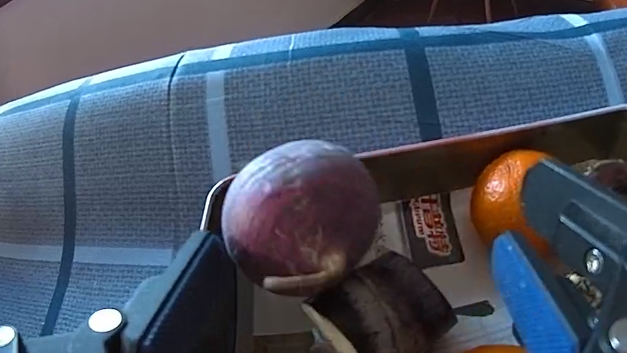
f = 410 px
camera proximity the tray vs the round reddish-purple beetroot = round reddish-purple beetroot
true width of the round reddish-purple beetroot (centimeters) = 4.8
